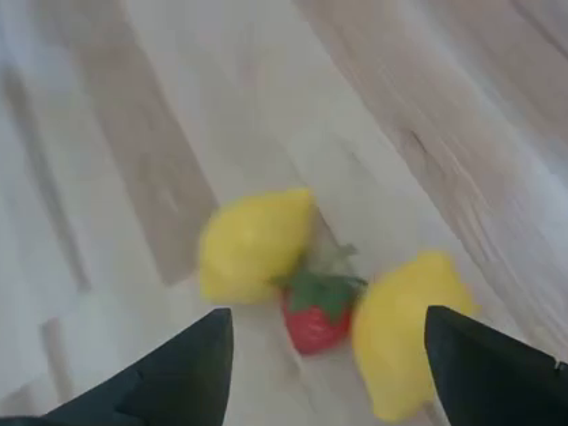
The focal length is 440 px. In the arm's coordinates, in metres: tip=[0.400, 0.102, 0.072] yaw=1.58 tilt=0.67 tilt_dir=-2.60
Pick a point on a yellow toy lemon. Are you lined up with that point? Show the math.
Yellow toy lemon: at (424, 285)
Where the gripper would land if it went straight down: (371, 328)
Error right in the picture ≈ 0.019 m
Error up in the picture ≈ 0.015 m
Picture right, in the arm's axes = (cos(yaw), sin(yaw)) = (cos(1.58), sin(1.58)) = (-0.009, 1.000)
Picture up, in the arm's axes = (-sin(yaw), cos(yaw)) = (-1.000, -0.009)
Move = error right × picture right + error up × picture up = 0.019 × (-0.009, 1.000) + 0.015 × (-1.000, -0.009) = (-0.015, 0.019) m
Target = tip + move = (0.400, 0.102) + (-0.015, 0.019) = (0.385, 0.121) m
Length of the move = √((-0.015)² + 0.019²) = 0.024 m
Lined up (within 0.02 m)? 0.024 ≥ 0.02, so no
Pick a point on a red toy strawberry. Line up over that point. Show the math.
Red toy strawberry: at (318, 294)
Where the gripper would land if it went straight down: (371, 328)
Error right in the picture ≈ -0.021 m
Error up in the picture ≈ 0.013 m
Picture right, in the arm's axes = (cos(yaw), sin(yaw)) = (cos(1.58), sin(1.58)) = (-0.009, 1.000)
Picture up, in the arm's axes = (-sin(yaw), cos(yaw)) = (-1.000, -0.009)
Move = error right × picture right + error up × picture up = -0.021 × (-0.009, 1.000) + 0.013 × (-1.000, -0.009) = (-0.013, -0.021) m
Target = tip + move = (0.400, 0.102) + (-0.013, -0.021) = (0.387, 0.081) m
Length of the move = √((-0.013)² + (-0.021)²) = 0.025 m
Lined up before the move (within 0.02 m)? 0.025 ≥ 0.02, so no
